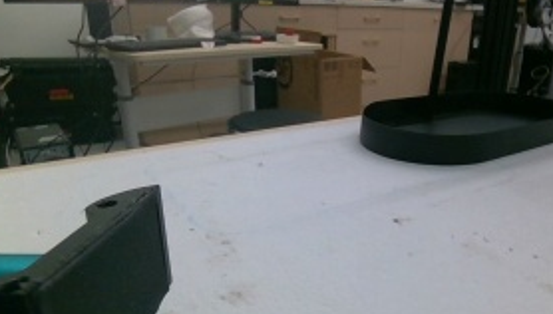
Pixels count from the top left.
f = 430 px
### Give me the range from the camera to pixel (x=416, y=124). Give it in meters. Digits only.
0.53

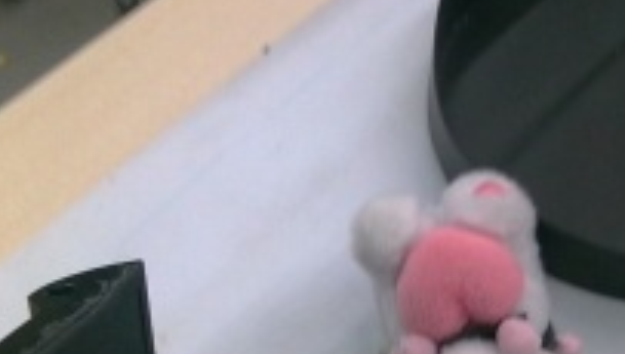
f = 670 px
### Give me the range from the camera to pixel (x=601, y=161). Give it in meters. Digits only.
0.21

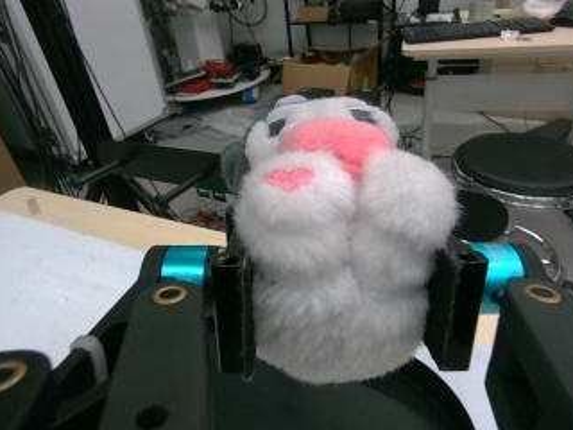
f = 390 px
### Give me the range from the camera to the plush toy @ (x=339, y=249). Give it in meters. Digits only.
0.08

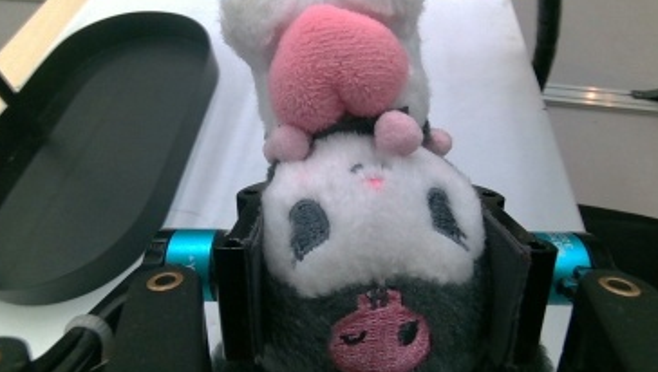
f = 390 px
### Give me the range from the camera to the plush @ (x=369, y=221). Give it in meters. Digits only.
0.06

